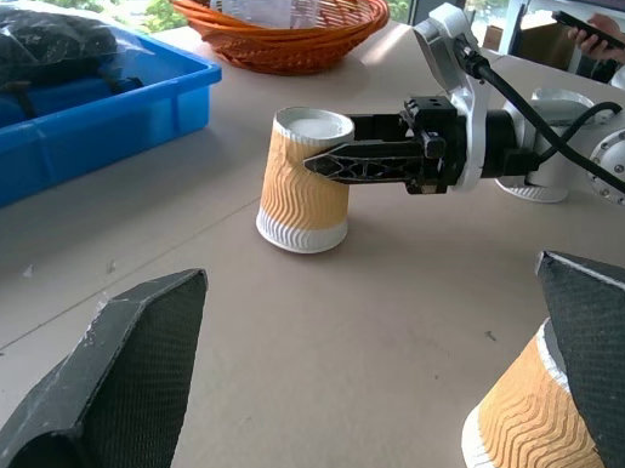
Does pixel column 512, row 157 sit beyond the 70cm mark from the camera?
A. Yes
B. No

B.

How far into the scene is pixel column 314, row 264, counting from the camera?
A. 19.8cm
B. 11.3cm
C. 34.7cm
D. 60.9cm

C.

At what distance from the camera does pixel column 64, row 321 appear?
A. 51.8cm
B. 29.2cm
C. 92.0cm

B.

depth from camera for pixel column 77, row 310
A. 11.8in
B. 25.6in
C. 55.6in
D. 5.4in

A.

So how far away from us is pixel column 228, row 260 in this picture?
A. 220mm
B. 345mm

B.

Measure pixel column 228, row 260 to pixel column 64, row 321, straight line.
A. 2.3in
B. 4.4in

B.

